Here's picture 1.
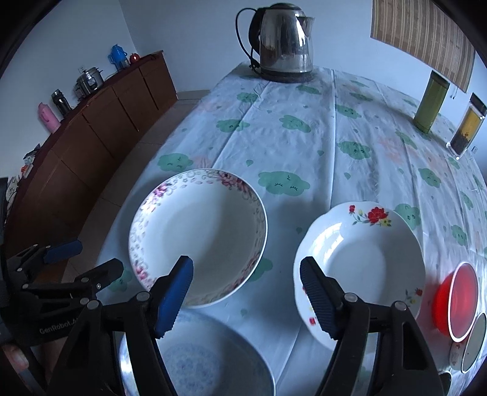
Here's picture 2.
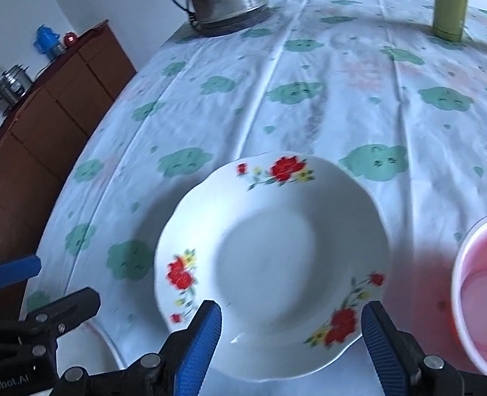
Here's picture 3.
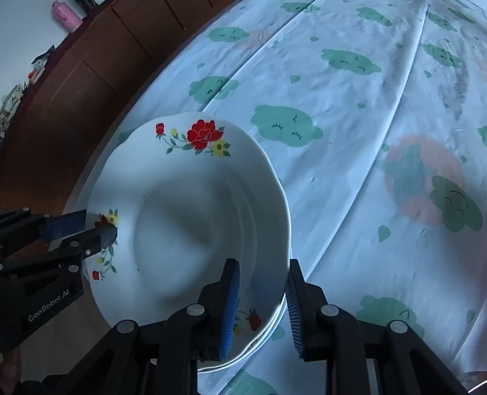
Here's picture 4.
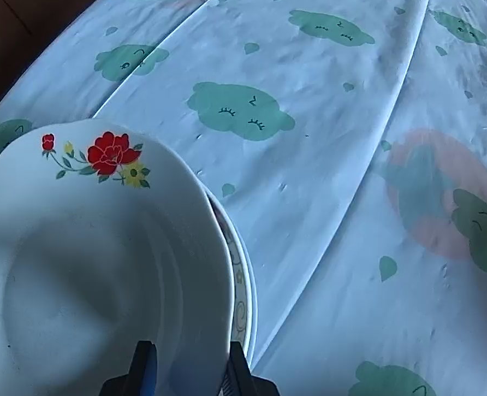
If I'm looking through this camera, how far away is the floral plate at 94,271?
About 5.7 in
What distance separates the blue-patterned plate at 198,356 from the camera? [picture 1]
About 6.0 in
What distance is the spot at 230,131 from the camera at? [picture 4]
About 8.3 in
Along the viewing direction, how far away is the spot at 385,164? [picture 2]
About 9.0 in
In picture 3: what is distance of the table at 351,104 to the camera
About 7.8 in
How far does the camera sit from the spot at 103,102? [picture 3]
About 56.2 in
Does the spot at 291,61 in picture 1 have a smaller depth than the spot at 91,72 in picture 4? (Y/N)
N
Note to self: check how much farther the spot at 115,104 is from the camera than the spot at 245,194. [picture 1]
About 39.8 in
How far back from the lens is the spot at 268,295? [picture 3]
About 4.2 in
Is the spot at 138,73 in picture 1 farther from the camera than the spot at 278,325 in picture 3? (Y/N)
Y
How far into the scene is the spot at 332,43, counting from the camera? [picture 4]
About 9.5 in
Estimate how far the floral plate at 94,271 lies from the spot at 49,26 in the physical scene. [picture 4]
About 79.0 in
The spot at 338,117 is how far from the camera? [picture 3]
About 7.8 in
